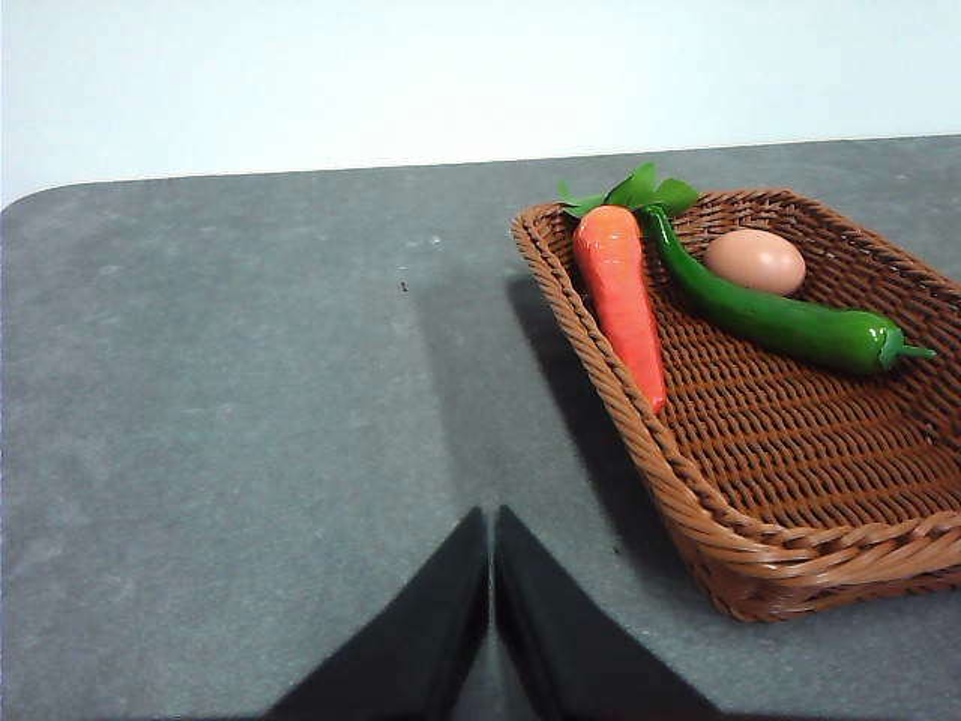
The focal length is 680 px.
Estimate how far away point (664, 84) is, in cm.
71.8
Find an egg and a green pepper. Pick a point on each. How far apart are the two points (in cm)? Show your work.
Egg: pixel (756, 262), depth ≈ 40.4 cm
Green pepper: pixel (774, 317), depth ≈ 36.4 cm
Gap in the image plane ≈ 3.6 cm
Depth gap = 40.4 − 36.4 = 4.0 cm
Total distance = √(gap in the image plane² + depth gap²) = √(3.6² + 4.0²) = 5.4 cm
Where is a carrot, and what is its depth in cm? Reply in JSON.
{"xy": [622, 295], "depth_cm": 35.9}
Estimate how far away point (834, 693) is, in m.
0.23
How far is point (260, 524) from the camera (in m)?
0.29
